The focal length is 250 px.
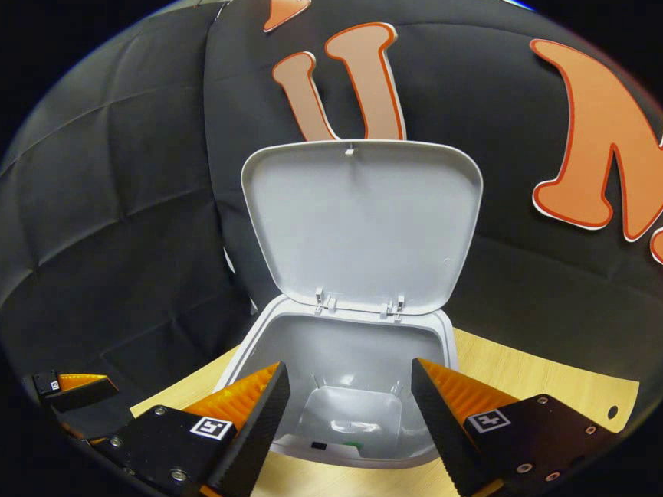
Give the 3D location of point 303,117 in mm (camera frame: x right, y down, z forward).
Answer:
(-50, -258, 372)

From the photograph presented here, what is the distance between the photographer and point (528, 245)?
0.928ft

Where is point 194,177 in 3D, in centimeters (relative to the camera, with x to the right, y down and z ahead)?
(-40.2, -24.3, 62.1)

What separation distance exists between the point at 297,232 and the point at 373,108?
235mm

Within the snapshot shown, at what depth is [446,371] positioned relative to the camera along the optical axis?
11.3 cm

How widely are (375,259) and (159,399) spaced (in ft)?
2.056

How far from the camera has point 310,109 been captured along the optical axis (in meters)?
0.353

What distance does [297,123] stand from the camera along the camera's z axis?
41.1 cm

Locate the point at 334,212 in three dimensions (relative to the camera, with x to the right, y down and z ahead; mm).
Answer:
(3, -35, 213)

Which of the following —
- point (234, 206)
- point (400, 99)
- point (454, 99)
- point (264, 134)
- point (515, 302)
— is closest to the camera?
point (454, 99)

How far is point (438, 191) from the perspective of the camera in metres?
0.182

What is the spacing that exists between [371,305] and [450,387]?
0.165m

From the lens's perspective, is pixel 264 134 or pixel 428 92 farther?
pixel 264 134

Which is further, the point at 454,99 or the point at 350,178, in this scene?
the point at 454,99

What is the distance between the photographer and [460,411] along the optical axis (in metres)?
0.072

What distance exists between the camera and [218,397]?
94 mm

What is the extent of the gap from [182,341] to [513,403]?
90.8 centimetres

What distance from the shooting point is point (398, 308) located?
0.247 m

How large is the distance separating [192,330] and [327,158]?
82.0 cm

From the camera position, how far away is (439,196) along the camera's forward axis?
0.184 metres

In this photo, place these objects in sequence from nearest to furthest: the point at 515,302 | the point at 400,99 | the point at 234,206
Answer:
the point at 400,99, the point at 515,302, the point at 234,206

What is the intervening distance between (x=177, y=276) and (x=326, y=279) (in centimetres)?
66.6
